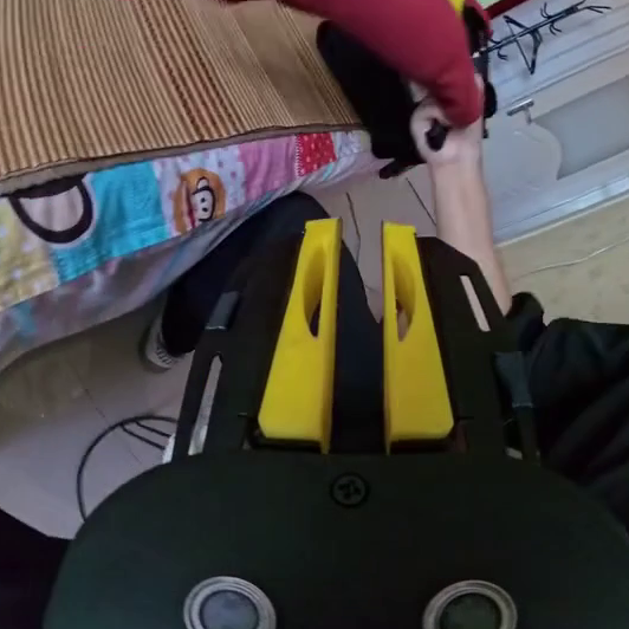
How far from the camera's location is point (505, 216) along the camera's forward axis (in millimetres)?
2088

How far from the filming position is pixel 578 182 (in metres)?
1.677

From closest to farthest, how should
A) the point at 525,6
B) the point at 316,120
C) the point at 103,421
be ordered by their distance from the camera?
the point at 316,120, the point at 103,421, the point at 525,6

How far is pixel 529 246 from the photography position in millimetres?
1386

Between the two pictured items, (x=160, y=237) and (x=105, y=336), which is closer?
(x=160, y=237)

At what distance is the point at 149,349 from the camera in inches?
33.77

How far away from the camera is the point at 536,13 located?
46.74 inches

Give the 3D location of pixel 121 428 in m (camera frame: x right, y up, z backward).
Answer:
(-0.526, -0.333, -0.831)

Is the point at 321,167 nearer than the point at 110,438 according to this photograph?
Yes

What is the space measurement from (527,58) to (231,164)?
90.78 inches

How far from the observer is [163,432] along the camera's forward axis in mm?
908

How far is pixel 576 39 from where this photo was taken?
1158 mm

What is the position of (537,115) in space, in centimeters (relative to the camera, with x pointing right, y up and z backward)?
(145.0, 123.8, -155.2)

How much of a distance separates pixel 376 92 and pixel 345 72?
0.080 metres

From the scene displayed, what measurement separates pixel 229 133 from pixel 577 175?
94.58 inches

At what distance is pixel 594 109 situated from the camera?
4.408 feet

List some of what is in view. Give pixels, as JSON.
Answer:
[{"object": "tan striped mat", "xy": [6, 6]}]

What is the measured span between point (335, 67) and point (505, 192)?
6.498 feet
